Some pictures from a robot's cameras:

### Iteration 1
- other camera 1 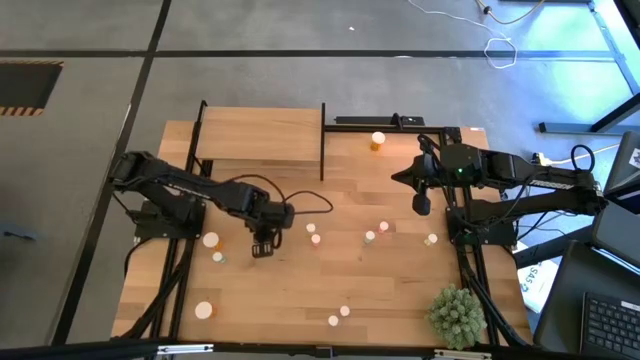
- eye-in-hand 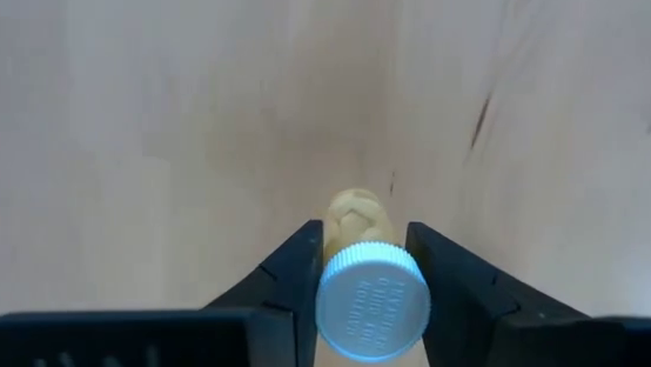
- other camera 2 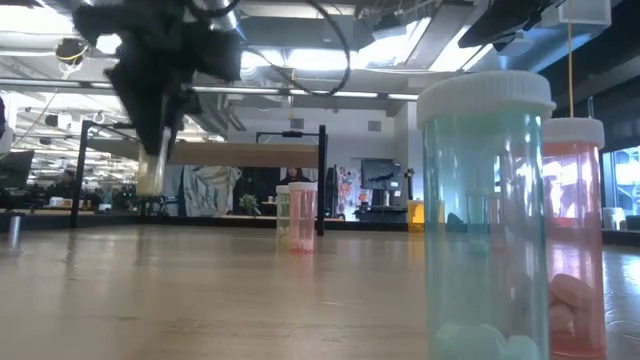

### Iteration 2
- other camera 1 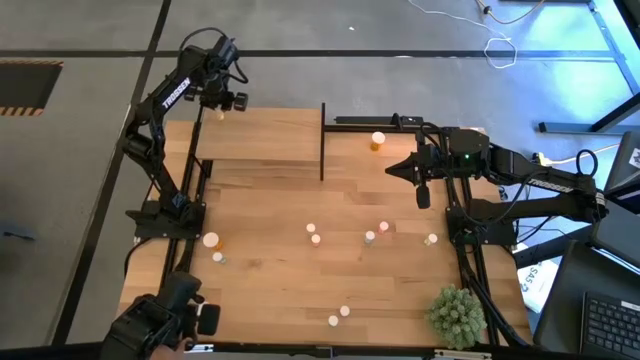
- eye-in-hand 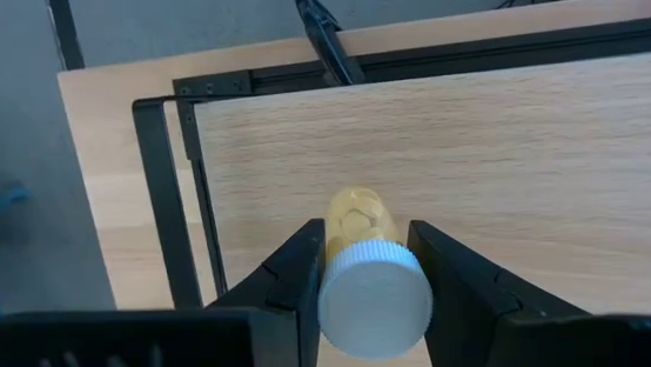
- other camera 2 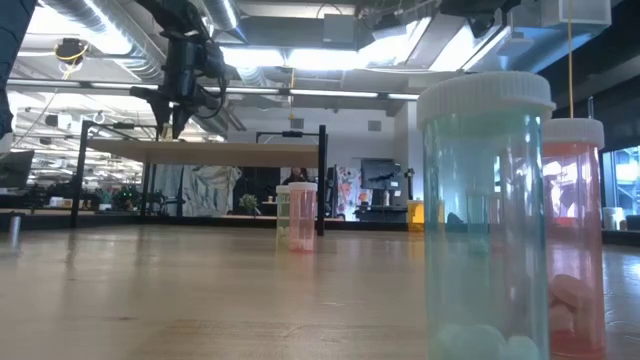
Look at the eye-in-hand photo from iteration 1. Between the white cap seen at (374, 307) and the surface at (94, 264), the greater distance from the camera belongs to the surface at (94, 264).
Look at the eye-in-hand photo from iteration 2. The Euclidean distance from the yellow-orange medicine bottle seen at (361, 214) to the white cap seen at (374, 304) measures 3.9 centimetres.
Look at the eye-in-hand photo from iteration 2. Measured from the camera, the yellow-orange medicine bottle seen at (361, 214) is 11.5 centimetres away.
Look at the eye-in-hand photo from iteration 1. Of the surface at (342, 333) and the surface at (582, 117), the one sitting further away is the surface at (582, 117).
